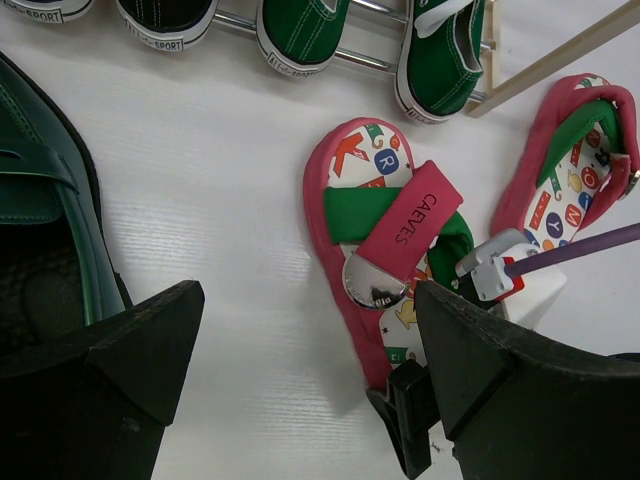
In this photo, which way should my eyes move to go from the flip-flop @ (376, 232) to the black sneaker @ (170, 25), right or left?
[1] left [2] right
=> [1] left
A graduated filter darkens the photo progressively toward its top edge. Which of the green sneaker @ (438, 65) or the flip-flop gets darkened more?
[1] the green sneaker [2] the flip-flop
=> [1] the green sneaker
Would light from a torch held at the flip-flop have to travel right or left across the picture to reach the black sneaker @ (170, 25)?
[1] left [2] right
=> [1] left
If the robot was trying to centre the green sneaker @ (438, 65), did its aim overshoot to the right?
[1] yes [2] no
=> [2] no
